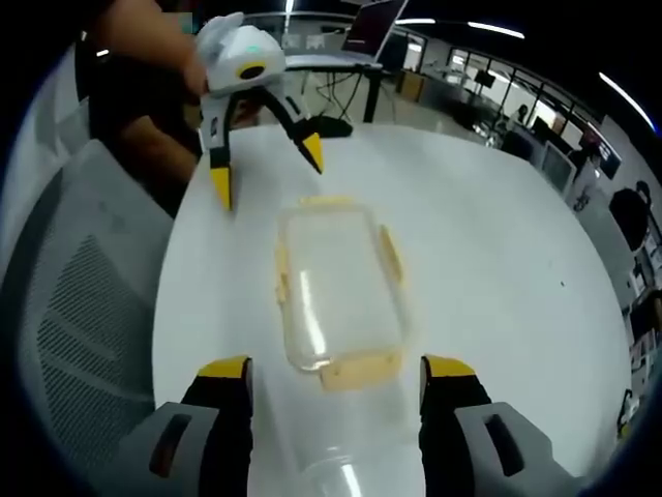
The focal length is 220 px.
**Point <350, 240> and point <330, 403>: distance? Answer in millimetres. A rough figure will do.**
159

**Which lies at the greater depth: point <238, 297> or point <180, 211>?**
point <180, 211>

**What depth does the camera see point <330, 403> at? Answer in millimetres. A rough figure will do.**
139

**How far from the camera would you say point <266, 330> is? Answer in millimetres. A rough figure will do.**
168

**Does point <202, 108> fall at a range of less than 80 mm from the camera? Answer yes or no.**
No.

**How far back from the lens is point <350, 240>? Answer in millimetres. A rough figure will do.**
232

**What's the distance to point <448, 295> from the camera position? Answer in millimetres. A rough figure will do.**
204

